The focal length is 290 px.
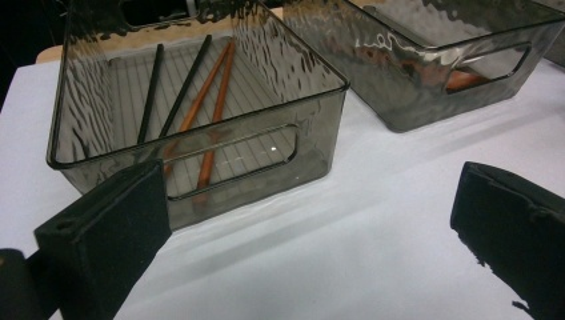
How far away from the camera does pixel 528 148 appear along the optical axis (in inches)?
9.35

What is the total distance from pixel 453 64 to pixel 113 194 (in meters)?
0.233

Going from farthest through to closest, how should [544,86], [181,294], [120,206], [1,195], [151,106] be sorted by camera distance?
[544,86]
[151,106]
[1,195]
[181,294]
[120,206]

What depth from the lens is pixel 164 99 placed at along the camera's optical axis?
284 mm

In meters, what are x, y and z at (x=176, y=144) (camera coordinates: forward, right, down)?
(0.141, -0.052, -0.008)

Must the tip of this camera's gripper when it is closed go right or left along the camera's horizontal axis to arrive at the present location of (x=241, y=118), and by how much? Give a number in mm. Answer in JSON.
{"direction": "left", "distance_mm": 30}

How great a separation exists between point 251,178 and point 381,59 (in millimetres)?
148

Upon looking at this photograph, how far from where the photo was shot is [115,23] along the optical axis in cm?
31.5

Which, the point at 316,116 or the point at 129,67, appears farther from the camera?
the point at 129,67

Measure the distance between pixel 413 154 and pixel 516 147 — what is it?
89 mm

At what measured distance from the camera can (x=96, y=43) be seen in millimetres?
300

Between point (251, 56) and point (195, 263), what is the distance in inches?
9.16

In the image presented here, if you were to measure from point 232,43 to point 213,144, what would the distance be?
242 millimetres

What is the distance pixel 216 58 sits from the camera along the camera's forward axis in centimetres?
33.7

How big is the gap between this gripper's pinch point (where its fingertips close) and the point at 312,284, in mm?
83

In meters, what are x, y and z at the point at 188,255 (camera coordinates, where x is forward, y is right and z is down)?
(0.178, -0.058, 0.058)

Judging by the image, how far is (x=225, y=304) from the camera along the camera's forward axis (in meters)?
0.159

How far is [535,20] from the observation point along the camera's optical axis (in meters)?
0.254

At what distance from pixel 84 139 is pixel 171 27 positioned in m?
0.223

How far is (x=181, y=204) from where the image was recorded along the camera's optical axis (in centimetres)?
17.2

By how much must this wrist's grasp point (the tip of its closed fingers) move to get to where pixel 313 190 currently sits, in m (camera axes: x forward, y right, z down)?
(0.097, 0.013, 0.014)

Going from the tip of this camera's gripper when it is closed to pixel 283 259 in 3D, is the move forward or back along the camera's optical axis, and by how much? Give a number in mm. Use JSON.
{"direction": "forward", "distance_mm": 62}

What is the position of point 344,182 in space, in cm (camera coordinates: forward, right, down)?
(21.5, 4.6, 1.6)

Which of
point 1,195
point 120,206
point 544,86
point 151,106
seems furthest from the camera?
point 544,86

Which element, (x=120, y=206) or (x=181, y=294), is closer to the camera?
(x=120, y=206)

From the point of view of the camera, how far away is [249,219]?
7.65 inches

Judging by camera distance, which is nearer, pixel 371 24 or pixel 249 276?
pixel 249 276
